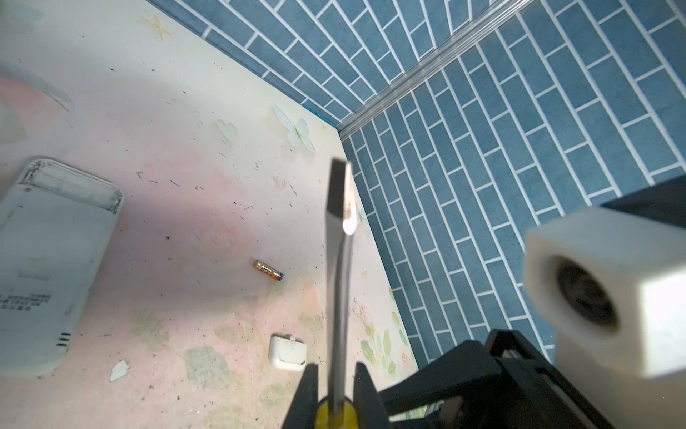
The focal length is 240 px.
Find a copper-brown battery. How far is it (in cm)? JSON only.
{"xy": [258, 264], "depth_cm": 30.3}
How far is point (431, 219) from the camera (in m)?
0.63
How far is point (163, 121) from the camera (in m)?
0.27
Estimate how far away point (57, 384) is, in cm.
15.2
